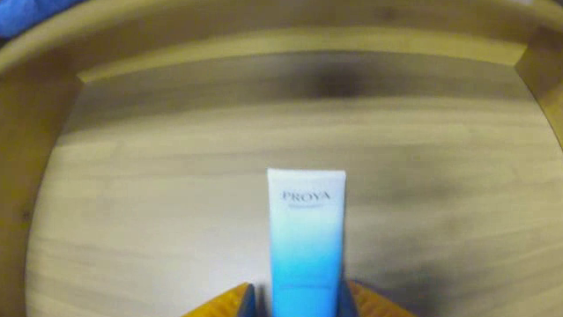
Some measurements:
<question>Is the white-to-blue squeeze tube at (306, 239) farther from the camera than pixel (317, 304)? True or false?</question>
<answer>true</answer>
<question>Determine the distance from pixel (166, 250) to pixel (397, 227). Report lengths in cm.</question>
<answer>15.3 cm</answer>
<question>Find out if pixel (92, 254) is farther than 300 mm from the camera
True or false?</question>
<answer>false</answer>
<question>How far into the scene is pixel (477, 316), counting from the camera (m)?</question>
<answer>0.125 m</answer>
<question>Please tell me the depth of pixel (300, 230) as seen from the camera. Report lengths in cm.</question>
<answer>15.9 cm</answer>
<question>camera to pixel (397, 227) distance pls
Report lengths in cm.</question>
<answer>16.6 cm</answer>
